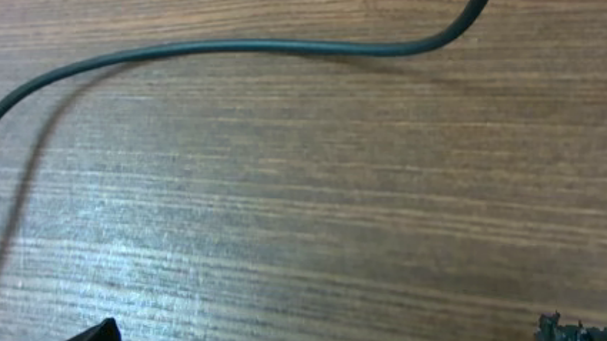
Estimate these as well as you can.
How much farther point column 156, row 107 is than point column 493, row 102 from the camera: 3.5 cm.
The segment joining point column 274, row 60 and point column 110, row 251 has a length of 8.2 cm.
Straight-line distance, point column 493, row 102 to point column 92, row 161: 13.3 cm.
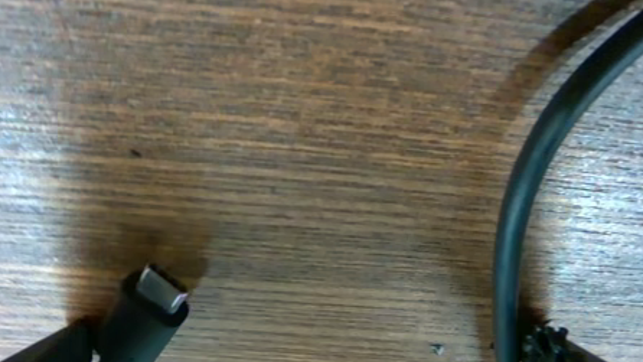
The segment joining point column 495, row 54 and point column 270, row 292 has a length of 5.5 cm.
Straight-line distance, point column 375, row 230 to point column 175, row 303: 3.9 cm.
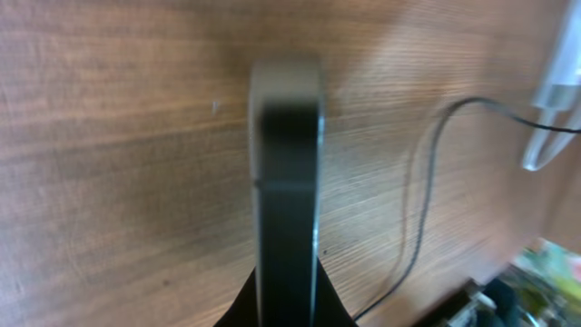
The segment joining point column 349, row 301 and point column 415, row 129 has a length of 17.7 cm.
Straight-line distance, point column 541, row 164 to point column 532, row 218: 17.2 cm.
